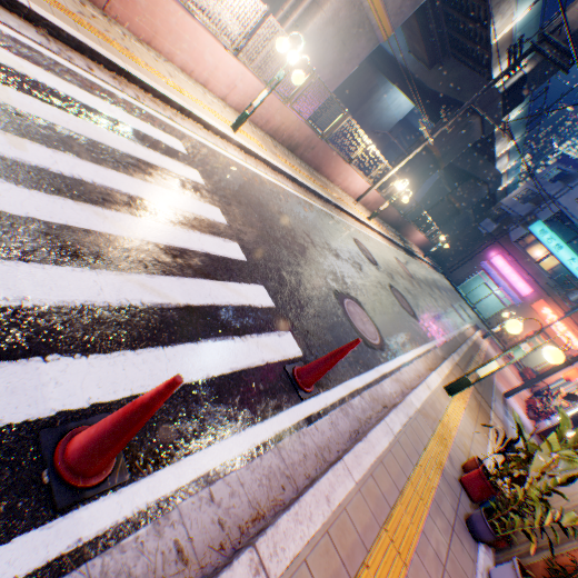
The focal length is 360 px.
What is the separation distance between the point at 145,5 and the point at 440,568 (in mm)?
9441

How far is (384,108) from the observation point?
3078cm

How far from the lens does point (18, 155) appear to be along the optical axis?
289 centimetres

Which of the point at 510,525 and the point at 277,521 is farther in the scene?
the point at 510,525

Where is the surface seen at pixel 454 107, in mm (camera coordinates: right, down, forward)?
(10180, -11250, 21349)

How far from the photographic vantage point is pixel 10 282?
7.26 feet

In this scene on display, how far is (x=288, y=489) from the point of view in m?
2.92

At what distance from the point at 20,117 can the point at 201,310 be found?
2.47m

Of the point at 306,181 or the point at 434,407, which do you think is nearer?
the point at 434,407

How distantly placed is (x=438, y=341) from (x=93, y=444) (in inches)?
455

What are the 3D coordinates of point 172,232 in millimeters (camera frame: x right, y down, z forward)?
(-1303, -639, 3938)

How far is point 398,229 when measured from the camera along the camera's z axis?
24.8m

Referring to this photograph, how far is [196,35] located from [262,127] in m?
3.45

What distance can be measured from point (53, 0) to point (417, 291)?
14.5 m

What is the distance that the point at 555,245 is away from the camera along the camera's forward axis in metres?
33.1

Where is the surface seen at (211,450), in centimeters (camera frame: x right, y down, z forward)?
(-55, 114, 261)

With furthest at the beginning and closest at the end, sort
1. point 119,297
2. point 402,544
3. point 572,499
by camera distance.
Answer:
point 572,499, point 402,544, point 119,297

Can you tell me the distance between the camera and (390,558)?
3030mm

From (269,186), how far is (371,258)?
5409 millimetres

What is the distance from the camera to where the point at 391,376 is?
20.8 feet

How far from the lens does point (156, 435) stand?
2.36 meters

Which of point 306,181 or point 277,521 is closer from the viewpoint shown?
point 277,521

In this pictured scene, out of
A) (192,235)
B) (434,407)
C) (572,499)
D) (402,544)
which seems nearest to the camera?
(402,544)
